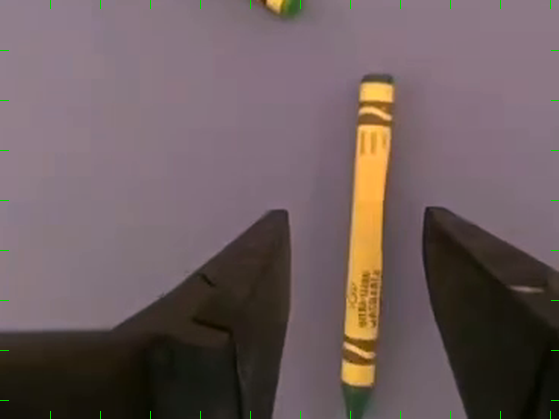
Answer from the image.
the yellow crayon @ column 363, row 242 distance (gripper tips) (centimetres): 1.5
